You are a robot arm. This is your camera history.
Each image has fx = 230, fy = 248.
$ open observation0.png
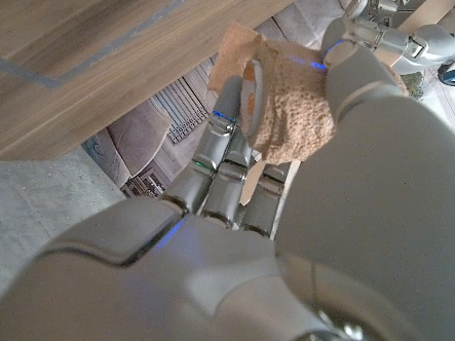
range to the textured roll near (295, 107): 3.8 in.
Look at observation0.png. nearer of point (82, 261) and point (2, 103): Point (82, 261).
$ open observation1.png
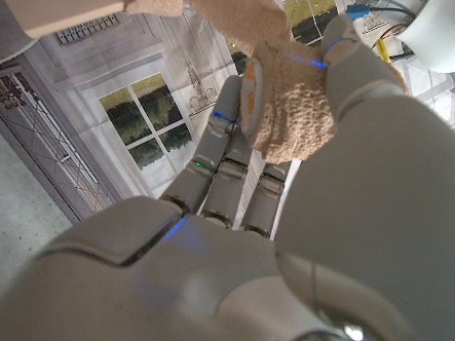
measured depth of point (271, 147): 4.2 in.
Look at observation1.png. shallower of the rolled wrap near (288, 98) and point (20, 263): The rolled wrap near (288, 98).
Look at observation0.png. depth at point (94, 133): 28.0 in.
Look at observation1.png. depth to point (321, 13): 25.4 in.
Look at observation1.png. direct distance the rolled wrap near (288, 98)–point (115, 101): 25.5 in.
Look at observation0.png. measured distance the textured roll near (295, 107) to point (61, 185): 29.3 in.
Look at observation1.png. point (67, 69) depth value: 24.4 in.
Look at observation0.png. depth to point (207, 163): 4.9 in.
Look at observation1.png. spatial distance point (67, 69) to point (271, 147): 26.7 in.
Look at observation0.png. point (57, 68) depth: 16.7 in.
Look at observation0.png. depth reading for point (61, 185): 26.9 in.
